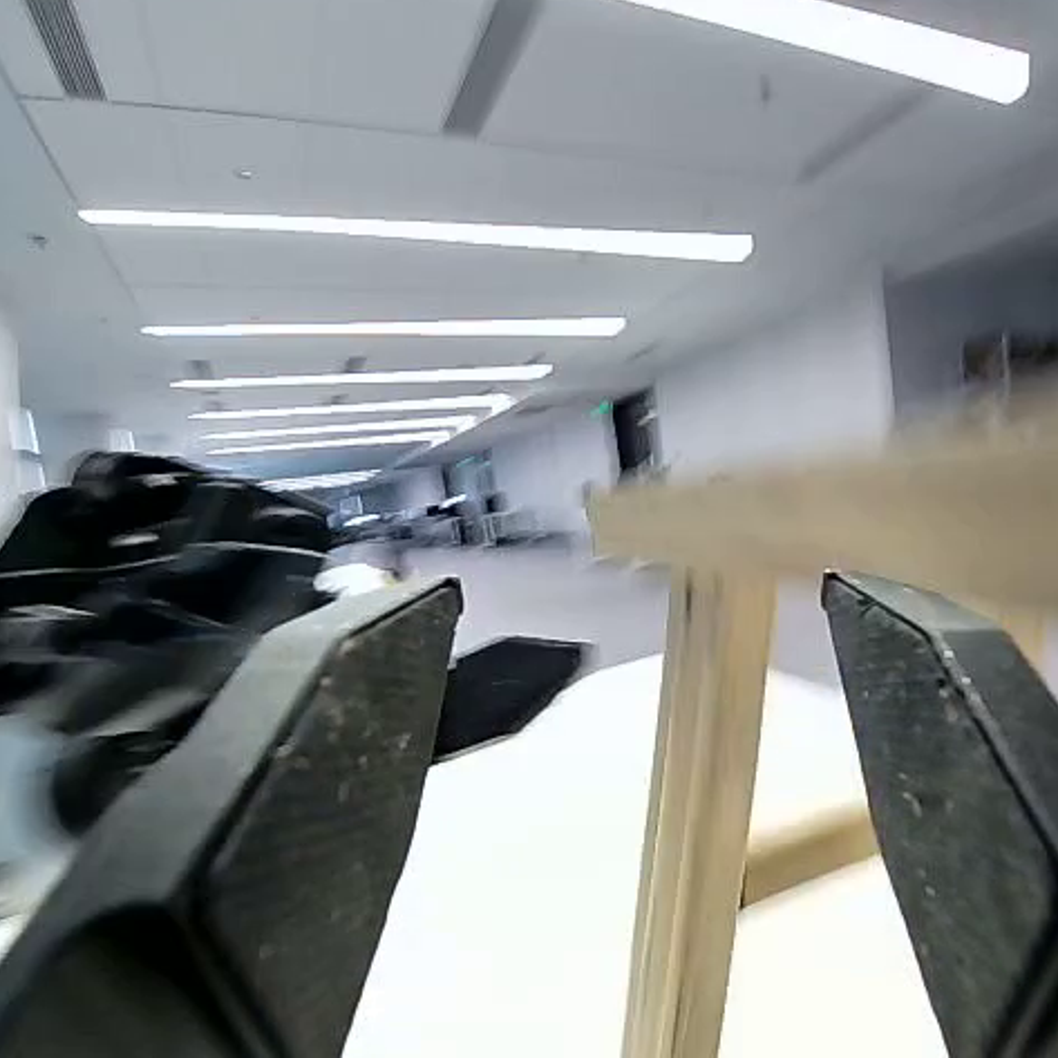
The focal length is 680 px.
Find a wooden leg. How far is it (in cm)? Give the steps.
Pixel: (721, 616)
Edge pixels: (649, 812), (747, 823)
Apparent size = sqrt((747 - 649)^2 + (823 - 812)^2) = 99 px
Real size ≈ 2.7 cm
Distance = focal length * real size / apparent size = 680 * 2.7 / 99 = 18.5 cm
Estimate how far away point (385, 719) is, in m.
0.075
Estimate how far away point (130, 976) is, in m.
0.049
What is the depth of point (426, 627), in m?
0.087
